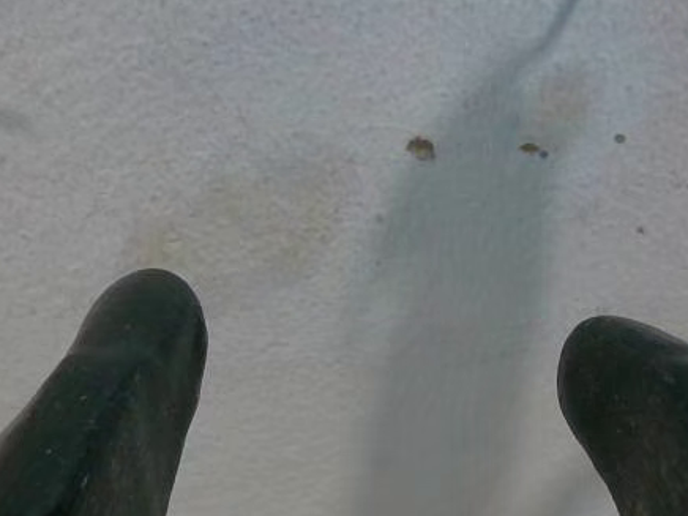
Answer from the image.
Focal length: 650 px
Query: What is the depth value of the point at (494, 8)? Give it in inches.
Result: about 7.4 in
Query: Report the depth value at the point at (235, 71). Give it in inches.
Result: about 7.4 in
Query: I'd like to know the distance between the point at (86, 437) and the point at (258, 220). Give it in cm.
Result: about 15.0 cm
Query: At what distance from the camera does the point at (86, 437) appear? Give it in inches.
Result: about 2.4 in
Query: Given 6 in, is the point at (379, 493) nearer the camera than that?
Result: no
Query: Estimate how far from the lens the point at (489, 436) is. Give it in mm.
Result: about 256 mm
